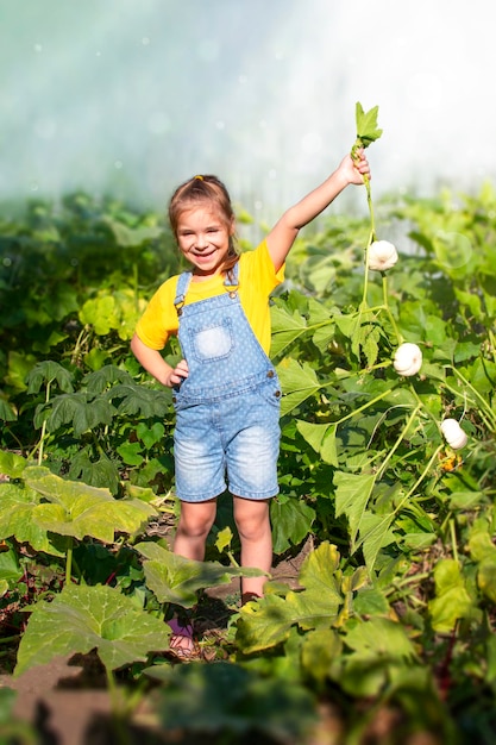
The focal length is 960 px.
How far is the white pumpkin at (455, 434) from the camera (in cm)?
200.8
